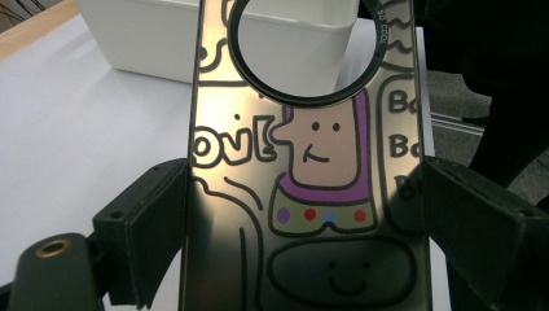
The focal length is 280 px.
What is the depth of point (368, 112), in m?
0.086
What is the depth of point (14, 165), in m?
0.238
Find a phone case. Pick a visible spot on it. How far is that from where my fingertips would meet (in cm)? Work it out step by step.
Where the fingertips would meet: pixel (300, 171), depth ≈ 11.2 cm
Phone case: pixel (307, 240), depth ≈ 7.9 cm
Ahead = object depth - fingertip depth = 7.9 - 11.2 = -3.3 cm
Right of the fingertips ≈ -0.1 cm
Down from the fingertips ≈ 1.7 cm
Straight-line distance = sqrt(ahead^2 + right^2 + down^2) = sqrt((-3.3)^2 + (-0.1)^2 + 1.7^2) = 3.7 cm
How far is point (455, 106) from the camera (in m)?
1.141
